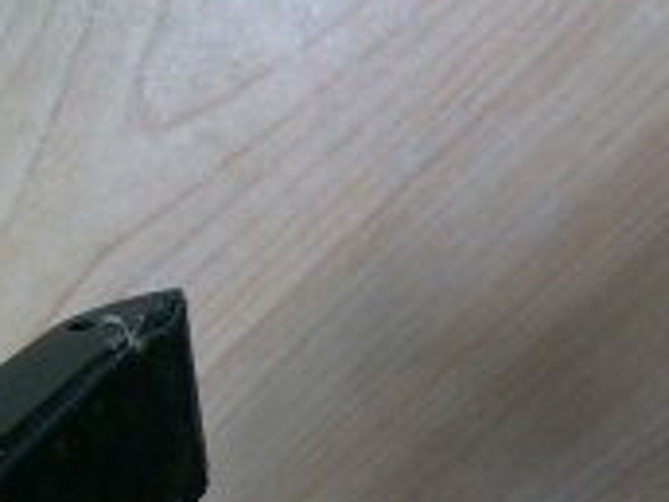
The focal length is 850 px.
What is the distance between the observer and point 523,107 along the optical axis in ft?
0.36

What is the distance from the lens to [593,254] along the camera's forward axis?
0.11 m

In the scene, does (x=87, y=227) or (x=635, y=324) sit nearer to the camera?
(x=635, y=324)

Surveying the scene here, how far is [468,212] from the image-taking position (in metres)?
0.12

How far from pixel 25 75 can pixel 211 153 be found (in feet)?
0.09

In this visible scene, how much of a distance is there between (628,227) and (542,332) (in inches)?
0.77

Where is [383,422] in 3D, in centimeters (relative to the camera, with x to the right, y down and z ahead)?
(0.8, 2.6, 12.8)

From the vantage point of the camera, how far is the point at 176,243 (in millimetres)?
130

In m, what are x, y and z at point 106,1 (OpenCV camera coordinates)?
(-0.029, -0.032, 0.123)

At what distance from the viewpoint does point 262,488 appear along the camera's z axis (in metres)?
0.14

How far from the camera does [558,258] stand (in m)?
0.11

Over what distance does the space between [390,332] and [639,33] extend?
5.4cm

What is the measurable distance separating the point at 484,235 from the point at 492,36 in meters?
0.03

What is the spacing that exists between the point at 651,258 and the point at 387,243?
37 mm

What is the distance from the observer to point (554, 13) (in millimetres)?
104

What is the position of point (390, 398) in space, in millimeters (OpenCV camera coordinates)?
(9, 22, 127)

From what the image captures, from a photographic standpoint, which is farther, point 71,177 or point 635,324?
point 71,177

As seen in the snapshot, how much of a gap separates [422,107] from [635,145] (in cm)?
2.9

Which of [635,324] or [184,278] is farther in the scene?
[184,278]

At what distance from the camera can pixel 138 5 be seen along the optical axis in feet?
0.40

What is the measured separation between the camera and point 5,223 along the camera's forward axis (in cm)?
13.8
